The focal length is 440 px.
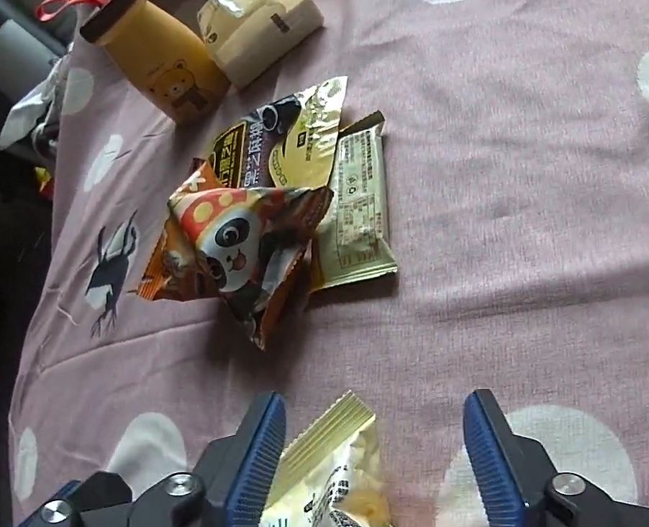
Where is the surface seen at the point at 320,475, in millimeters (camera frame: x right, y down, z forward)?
(-3, 70, 135)

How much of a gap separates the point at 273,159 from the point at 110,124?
1.116 ft

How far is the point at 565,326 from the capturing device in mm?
134

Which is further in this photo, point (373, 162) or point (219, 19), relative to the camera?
point (219, 19)

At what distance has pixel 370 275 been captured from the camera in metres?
0.188

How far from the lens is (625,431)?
107mm

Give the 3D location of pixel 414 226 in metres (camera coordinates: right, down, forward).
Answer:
(0.039, -0.016, 0.190)

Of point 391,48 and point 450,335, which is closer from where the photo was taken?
point 450,335

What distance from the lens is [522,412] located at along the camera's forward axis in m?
0.131

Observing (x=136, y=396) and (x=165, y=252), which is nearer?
(x=165, y=252)

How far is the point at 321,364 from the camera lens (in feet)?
0.608

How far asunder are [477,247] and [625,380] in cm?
7.7

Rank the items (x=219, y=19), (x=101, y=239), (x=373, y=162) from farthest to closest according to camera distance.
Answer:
(x=101, y=239)
(x=219, y=19)
(x=373, y=162)

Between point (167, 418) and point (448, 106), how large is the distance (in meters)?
0.222

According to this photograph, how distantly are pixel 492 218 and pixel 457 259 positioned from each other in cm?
2.2

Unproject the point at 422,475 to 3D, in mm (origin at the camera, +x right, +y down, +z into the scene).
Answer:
(33, 74, 140)

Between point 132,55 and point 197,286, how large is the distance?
0.721ft

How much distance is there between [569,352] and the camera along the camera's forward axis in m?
0.130

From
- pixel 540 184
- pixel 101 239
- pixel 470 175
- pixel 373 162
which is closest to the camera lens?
pixel 540 184

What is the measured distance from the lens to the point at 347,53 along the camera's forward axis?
273 mm

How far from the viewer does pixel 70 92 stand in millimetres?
499

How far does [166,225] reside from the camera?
0.212m

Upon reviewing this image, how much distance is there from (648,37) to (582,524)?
0.730 feet
